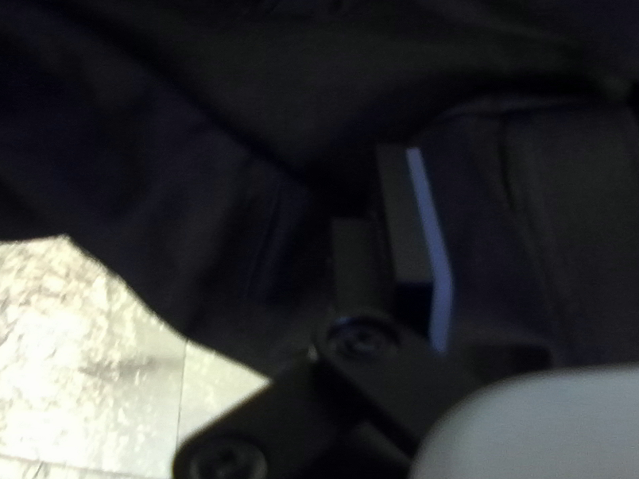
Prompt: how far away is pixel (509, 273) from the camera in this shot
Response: 23.5 centimeters, roughly.

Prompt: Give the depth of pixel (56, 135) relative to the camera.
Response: Around 24.2 centimeters.

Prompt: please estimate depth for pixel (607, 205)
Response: About 23.4 centimeters.

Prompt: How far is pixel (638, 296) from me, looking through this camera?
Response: Maybe 23.6 centimeters.

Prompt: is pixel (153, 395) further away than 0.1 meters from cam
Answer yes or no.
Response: yes

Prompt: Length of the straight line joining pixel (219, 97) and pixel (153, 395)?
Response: roughly 10.0 centimeters

